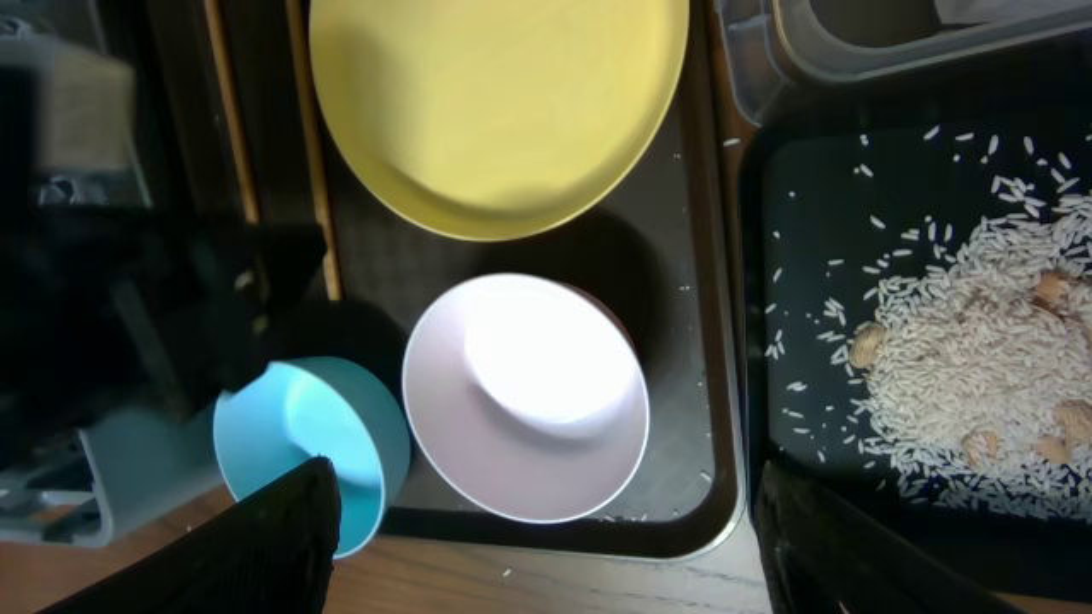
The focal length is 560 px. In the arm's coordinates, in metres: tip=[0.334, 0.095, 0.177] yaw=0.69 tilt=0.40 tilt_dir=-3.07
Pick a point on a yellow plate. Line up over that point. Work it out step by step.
Yellow plate: at (495, 99)
Where the gripper would land: (667, 305)
Gap right in the image: about -0.087 m
Gap up in the image: about 0.098 m
Image right, in the arm's axes = (cos(yaw), sin(yaw)) = (cos(0.69), sin(0.69)) = (0.771, 0.637)
Image up, in the arm's axes = (-sin(yaw), cos(yaw)) = (-0.637, 0.771)
Move = gap right * image right + gap up * image up = -0.087 * (0.771, 0.637) + 0.098 * (-0.637, 0.771) = (-0.130, 0.020) m
Target = tip + move = (0.334, 0.095) + (-0.130, 0.020) = (0.204, 0.115) m
Distance to move = sqrt((-0.130)^2 + 0.020^2) = 0.132 m
Lined up before the move (within 0.02 m)? 0.132 >= 0.02, so no
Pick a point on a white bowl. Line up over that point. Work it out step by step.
White bowl: at (524, 393)
Where the gripper would land: (667, 305)
Gap right in the image: about -0.074 m
Gap up in the image: about -0.053 m
Image right, in the arm's axes = (cos(yaw), sin(yaw)) = (cos(0.69), sin(0.69)) = (0.771, 0.637)
Image up, in the arm's axes = (-sin(yaw), cos(yaw)) = (-0.637, 0.771)
Move = gap right * image right + gap up * image up = -0.074 * (0.771, 0.637) + (-0.053) * (-0.637, 0.771) = (-0.023, -0.088) m
Target = tip + move = (0.334, 0.095) + (-0.023, -0.088) = (0.311, 0.007) m
Distance to move = sqrt((-0.023)^2 + (-0.088)^2) = 0.091 m
Lined up before the move (within 0.02 m)? 0.091 >= 0.02, so no
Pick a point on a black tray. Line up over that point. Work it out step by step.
Black tray: at (1017, 101)
Where the gripper would land: (667, 305)
Gap right in the image: about 0.125 m
Gap up in the image: about 0.087 m
Image right, in the arm's axes = (cos(yaw), sin(yaw)) = (cos(0.69), sin(0.69)) = (0.771, 0.637)
Image up, in the arm's axes = (-sin(yaw), cos(yaw)) = (-0.637, 0.771)
Move = gap right * image right + gap up * image up = 0.125 * (0.771, 0.637) + 0.087 * (-0.637, 0.771) = (0.041, 0.147) m
Target = tip + move = (0.334, 0.095) + (0.041, 0.147) = (0.375, 0.242) m
Distance to move = sqrt(0.041^2 + 0.147^2) = 0.153 m
Lined up before the move (within 0.02 m)? 0.153 >= 0.02, so no
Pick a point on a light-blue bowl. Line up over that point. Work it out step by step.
Light-blue bowl: at (316, 410)
Where the gripper would land: (667, 305)
Gap right in the image: about -0.217 m
Gap up in the image: about -0.083 m
Image right, in the arm's axes = (cos(yaw), sin(yaw)) = (cos(0.69), sin(0.69)) = (0.771, 0.637)
Image up, in the arm's axes = (-sin(yaw), cos(yaw)) = (-0.637, 0.771)
Move = gap right * image right + gap up * image up = -0.217 * (0.771, 0.637) + (-0.083) * (-0.637, 0.771) = (-0.114, -0.202) m
Target = tip + move = (0.334, 0.095) + (-0.114, -0.202) = (0.220, -0.107) m
Distance to move = sqrt((-0.114)^2 + (-0.202)^2) = 0.232 m
Lined up before the move (within 0.02 m)? 0.232 >= 0.02, so no
